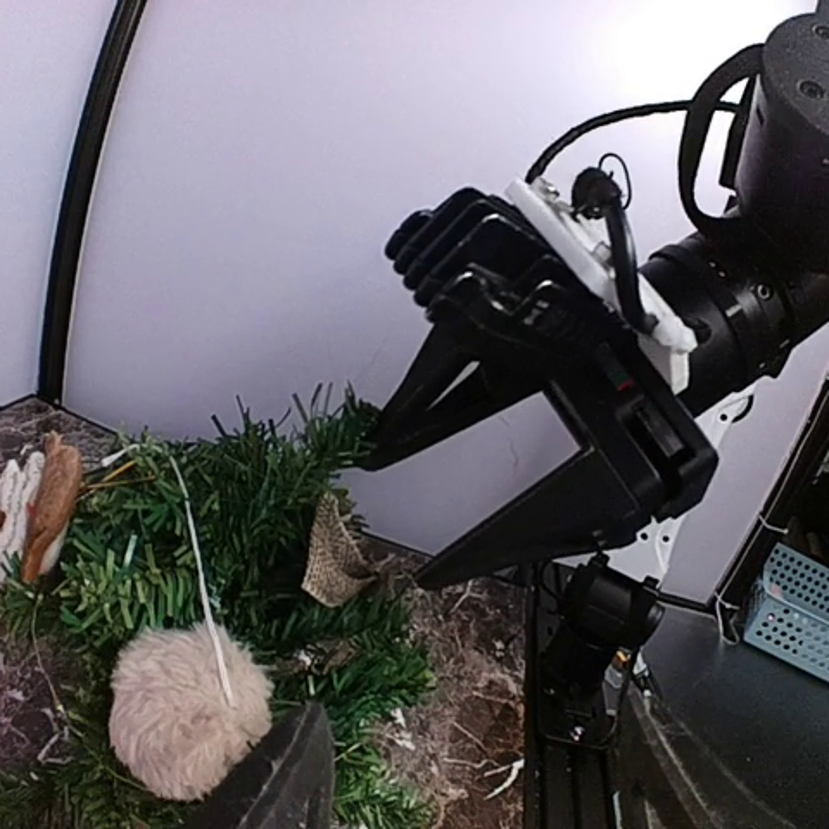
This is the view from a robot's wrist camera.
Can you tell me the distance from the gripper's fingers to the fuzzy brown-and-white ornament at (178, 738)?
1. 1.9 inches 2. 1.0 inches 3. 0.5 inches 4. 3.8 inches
4
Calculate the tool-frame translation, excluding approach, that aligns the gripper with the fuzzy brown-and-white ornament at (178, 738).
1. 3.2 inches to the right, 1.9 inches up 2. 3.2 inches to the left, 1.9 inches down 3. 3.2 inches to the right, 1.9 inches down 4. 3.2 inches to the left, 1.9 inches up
2
